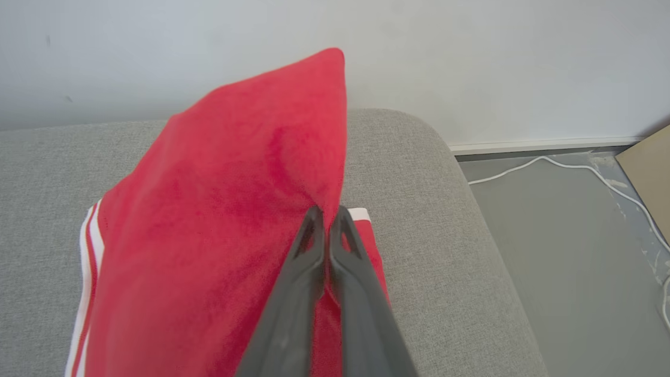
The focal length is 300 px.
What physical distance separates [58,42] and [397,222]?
40.2 centimetres

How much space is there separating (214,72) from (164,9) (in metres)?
0.09

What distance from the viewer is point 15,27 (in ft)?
0.89

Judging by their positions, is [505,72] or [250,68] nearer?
[250,68]

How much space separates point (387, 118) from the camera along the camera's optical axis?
1.229ft

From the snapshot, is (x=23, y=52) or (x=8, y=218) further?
(x=23, y=52)

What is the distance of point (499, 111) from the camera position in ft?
1.73

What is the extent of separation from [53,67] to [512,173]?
0.88 m

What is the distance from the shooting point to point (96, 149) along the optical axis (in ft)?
0.87

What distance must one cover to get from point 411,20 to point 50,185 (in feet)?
1.29

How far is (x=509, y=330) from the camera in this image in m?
0.26

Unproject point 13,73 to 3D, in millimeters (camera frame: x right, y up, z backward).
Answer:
(-370, 132, -316)

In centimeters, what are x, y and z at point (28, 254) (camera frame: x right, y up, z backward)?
(-22.7, -4.9, -20.9)

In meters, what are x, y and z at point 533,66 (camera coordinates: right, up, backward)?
(0.302, 0.186, -0.434)

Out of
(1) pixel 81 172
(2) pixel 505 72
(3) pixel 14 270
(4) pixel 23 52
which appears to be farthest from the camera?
(2) pixel 505 72

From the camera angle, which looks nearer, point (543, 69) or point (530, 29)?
point (530, 29)

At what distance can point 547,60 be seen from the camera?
431 mm

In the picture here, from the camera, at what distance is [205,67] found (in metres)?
0.35

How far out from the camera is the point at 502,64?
419 millimetres

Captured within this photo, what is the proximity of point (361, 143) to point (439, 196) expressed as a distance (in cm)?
10.4

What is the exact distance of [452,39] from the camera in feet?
1.20

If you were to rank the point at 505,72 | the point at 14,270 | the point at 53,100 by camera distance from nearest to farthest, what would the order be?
1. the point at 14,270
2. the point at 53,100
3. the point at 505,72

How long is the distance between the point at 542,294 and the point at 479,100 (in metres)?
0.43
